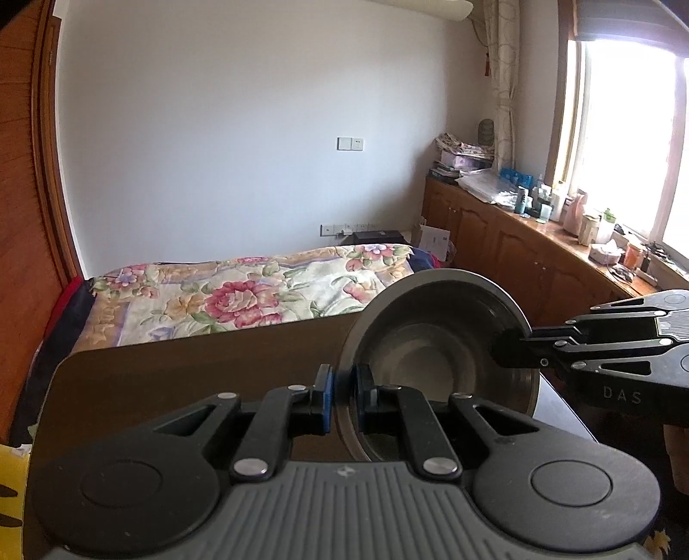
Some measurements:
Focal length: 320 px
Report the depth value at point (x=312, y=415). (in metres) 0.098 m
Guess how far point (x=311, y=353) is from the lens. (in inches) 15.5 in
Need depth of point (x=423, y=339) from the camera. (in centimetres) 18.5 cm
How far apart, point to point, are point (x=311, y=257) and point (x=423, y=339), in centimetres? 121.6 cm
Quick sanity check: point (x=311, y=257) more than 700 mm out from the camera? yes
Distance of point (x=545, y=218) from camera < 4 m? yes
